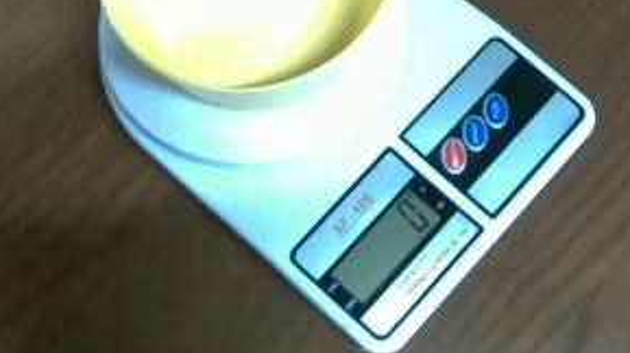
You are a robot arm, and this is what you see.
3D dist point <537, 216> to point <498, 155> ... 0.035 metres
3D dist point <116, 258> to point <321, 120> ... 0.117 metres
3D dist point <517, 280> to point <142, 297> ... 0.171 metres
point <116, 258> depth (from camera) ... 0.330 metres
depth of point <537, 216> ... 0.329 metres
